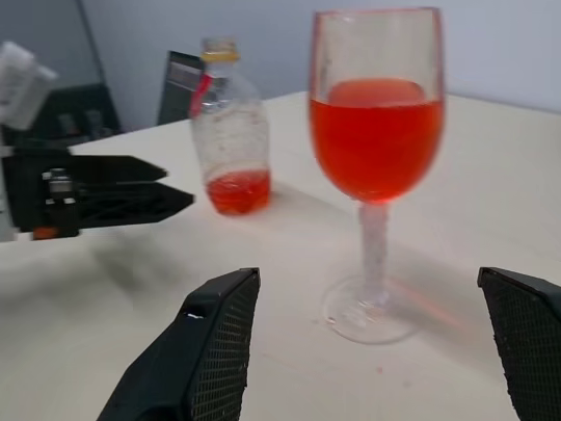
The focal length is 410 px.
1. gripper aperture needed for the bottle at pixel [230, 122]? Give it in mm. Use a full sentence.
Measured across, the bottle at pixel [230, 122] comes to 67 millimetres.
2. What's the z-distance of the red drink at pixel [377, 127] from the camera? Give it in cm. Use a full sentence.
Looking through the camera, the red drink at pixel [377, 127] is about 18.1 centimetres away.
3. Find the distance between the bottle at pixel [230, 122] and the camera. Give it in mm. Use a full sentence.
Looking through the camera, the bottle at pixel [230, 122] is about 356 millimetres away.
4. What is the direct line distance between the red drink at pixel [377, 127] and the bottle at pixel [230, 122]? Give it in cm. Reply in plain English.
Straight-line distance, the red drink at pixel [377, 127] to the bottle at pixel [230, 122]: 21.3 centimetres.
